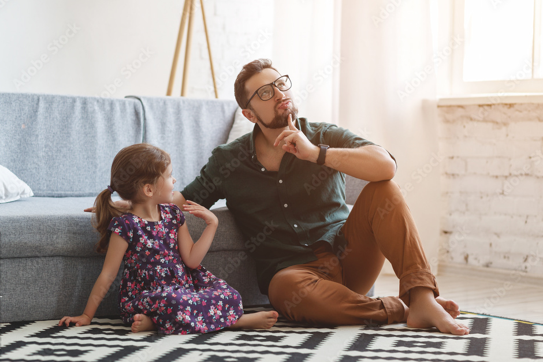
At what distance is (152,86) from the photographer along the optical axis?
10.9 feet

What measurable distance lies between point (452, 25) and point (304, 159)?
5.57 feet

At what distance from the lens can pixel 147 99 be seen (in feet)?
8.89

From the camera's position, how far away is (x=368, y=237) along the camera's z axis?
1.80m

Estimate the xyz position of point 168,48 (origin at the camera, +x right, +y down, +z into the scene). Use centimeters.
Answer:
(-59, -77, 337)

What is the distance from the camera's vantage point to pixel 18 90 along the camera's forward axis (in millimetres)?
2894

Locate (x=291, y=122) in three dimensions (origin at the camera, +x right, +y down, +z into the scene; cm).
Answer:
(6, -18, 182)

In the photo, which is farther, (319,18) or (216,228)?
(319,18)

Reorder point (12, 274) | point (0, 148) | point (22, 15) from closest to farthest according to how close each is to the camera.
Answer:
point (12, 274)
point (0, 148)
point (22, 15)

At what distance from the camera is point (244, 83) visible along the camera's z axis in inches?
75.8

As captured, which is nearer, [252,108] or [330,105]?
[252,108]

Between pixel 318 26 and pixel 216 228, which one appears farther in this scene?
pixel 318 26

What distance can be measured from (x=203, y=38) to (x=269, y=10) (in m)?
0.49

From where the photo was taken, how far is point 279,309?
1802mm

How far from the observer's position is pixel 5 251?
1678 mm

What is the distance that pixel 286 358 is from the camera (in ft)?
4.55

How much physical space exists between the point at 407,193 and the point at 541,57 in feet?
2.93

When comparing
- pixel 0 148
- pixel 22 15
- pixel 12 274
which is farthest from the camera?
pixel 22 15

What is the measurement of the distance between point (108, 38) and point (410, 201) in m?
1.81

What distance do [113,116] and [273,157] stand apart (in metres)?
0.98

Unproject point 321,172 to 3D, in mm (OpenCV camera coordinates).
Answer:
(161, -26, 1888)

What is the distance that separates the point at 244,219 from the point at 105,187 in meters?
0.86

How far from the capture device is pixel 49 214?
5.82 ft
